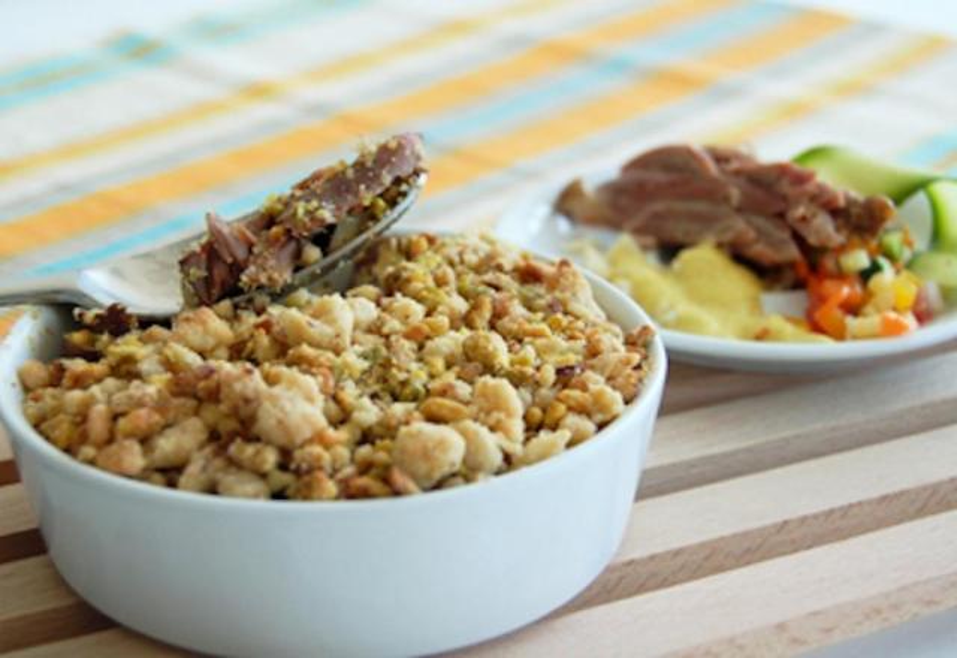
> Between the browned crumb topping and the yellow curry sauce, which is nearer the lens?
The browned crumb topping, I think.
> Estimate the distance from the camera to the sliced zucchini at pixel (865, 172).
The sliced zucchini at pixel (865, 172) sits about 735 mm away.
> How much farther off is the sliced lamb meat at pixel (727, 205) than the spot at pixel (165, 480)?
180 mm.
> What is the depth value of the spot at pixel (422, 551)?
Estimated at 531 mm.
